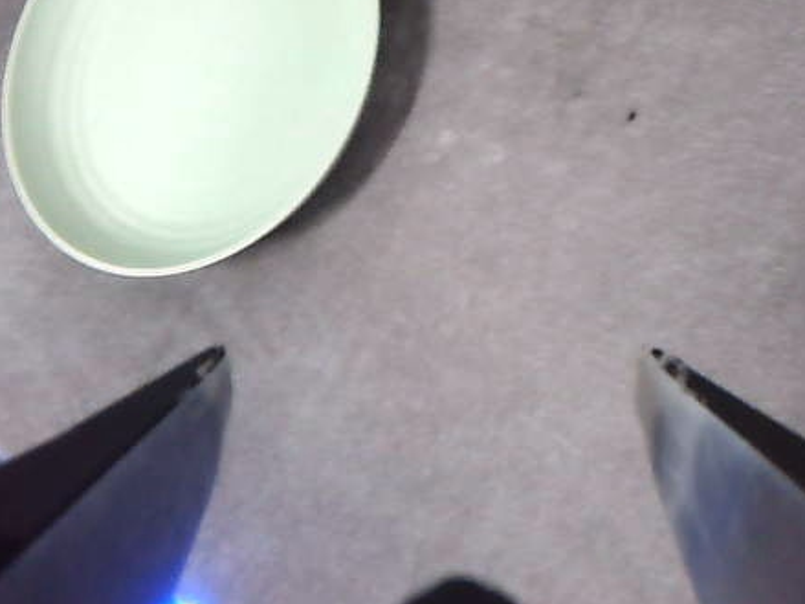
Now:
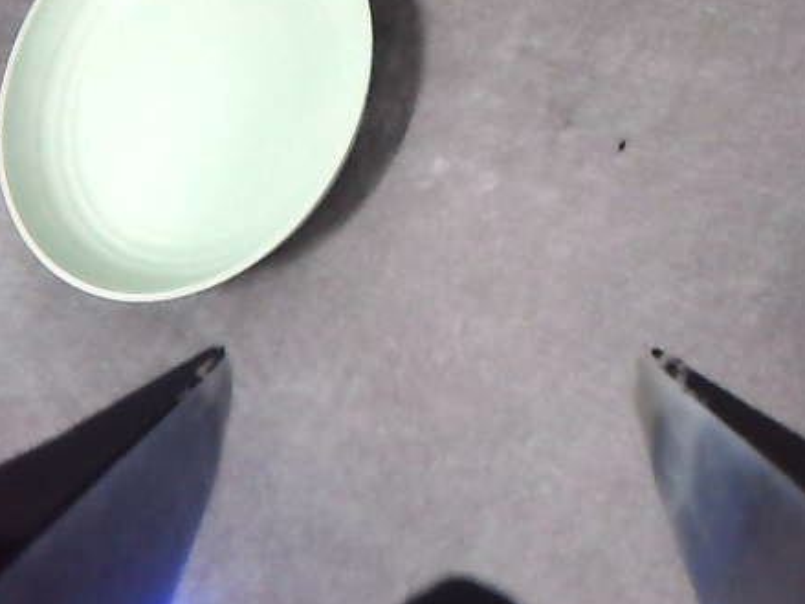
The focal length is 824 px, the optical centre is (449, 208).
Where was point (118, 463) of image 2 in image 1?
on the gripper
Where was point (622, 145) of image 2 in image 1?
[632, 116]
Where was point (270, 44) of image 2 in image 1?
[276, 17]
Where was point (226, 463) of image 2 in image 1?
[234, 436]
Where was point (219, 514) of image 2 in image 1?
[227, 487]
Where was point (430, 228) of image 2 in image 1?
[437, 200]
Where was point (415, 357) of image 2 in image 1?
[423, 329]
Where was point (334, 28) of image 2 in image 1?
[341, 0]
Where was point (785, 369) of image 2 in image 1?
[797, 339]
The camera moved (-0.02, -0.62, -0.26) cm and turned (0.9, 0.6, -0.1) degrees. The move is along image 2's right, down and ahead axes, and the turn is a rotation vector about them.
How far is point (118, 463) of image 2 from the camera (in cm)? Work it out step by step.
Same point in image 1: it moves with the camera, so can't triangulate
Estimated depth ≈ 9.1 cm
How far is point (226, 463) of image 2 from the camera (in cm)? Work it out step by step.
Same point in image 1: (234, 436)
Lens distortion: small
With the camera's turn undone = (234, 436) rotated by (-0.9, -0.6, 0.1) degrees = (223, 450)
Parallax in y = 450 - 463 = -13 px
Pixels from centre = 450 - 208 = 242 px
Depth = (focal length · move down - pixels from centre · move ahead) / parallax = (824 · (-0.62) - 242 · (-0.26)) / (-13) = (-510.88 - (-62.92)) / (-13) = -447.96 / (-13) = 34.5 cm
